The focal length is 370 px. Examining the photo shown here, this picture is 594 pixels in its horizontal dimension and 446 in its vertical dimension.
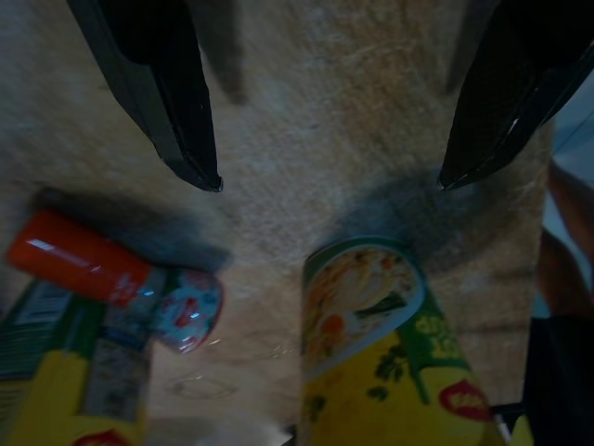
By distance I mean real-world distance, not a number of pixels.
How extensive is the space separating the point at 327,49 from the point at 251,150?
4.8 cm

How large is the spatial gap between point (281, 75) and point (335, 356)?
0.367 feet

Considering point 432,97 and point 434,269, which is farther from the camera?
point 434,269

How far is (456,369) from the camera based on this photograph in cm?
14.6

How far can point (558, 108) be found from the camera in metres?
0.07

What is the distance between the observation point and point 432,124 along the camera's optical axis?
146 millimetres

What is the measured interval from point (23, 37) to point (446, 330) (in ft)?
0.62

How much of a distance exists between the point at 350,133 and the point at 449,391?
0.11m

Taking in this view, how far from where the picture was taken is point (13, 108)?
126mm

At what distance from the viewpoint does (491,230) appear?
0.20 meters

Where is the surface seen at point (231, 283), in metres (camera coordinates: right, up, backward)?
(-0.040, -0.032, -0.222)

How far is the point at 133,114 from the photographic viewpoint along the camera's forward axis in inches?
2.92

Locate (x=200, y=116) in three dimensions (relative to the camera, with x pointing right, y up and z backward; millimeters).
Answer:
(-28, 32, -103)

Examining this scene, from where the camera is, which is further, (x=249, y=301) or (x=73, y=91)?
(x=249, y=301)

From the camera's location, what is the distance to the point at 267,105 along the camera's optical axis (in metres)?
0.13

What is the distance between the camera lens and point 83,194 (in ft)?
0.52

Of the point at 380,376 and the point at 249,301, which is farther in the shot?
the point at 249,301
